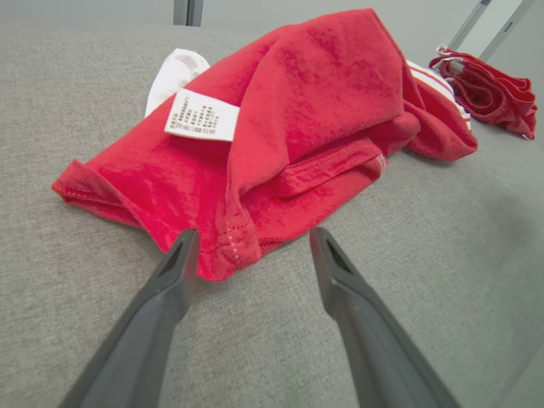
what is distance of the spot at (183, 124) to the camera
12.7 cm
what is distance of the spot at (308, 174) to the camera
17.4 cm
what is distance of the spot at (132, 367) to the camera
5.3 cm
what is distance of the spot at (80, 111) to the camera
17.7 cm
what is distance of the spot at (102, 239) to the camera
12.9 cm
